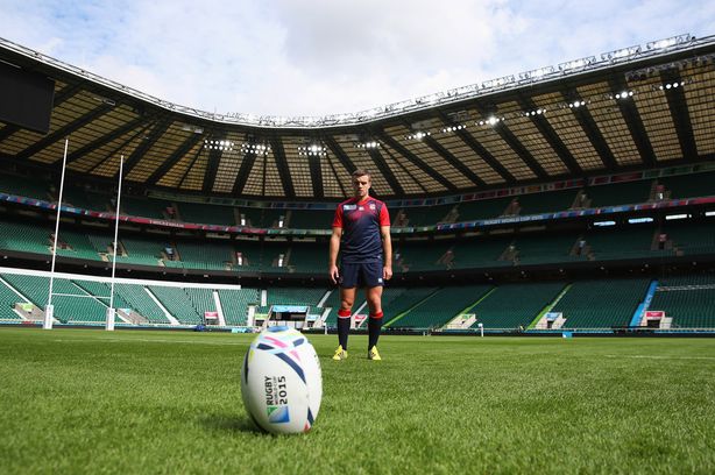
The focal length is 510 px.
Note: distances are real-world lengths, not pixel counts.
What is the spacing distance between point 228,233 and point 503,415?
5795 cm

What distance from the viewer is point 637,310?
37613mm

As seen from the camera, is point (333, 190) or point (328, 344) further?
point (333, 190)

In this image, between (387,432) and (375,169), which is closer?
(387,432)

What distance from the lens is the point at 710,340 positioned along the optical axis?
27.7 m

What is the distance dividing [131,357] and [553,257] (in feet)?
142

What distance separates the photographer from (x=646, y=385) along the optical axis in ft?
18.0

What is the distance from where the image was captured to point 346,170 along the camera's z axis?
5229cm

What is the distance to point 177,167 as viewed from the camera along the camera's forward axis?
52.0m

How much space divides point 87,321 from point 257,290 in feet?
62.1

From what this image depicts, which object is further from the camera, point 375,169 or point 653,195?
point 375,169

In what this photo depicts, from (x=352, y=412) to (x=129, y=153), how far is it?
50.2 m

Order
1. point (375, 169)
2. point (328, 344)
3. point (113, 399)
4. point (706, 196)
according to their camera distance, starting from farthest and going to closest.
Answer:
point (375, 169), point (706, 196), point (328, 344), point (113, 399)

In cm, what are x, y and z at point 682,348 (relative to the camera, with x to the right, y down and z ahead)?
(1032, 352, 1627)

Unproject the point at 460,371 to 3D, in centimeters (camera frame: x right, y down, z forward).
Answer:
(139, 181, 691)

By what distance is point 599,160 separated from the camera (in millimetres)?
44407

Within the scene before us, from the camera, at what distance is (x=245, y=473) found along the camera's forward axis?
2.04 m

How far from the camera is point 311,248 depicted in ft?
197

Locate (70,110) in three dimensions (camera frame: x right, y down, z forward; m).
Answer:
(-21.61, -9.60, 38.61)

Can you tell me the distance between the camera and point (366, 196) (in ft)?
25.3

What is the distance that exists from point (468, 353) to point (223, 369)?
7.17m

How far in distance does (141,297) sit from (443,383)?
48.2 meters

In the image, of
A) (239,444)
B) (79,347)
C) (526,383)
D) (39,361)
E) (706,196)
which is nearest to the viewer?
(239,444)
